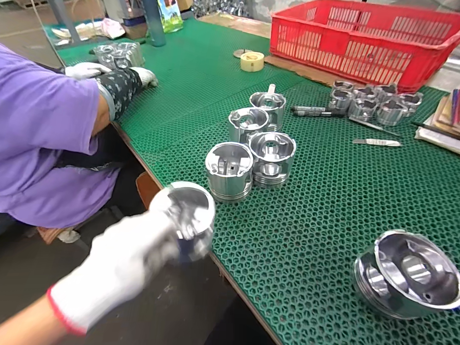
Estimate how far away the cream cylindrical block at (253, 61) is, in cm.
89.6
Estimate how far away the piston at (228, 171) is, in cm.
44.7
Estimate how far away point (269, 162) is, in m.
0.42
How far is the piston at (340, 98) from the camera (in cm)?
64.9
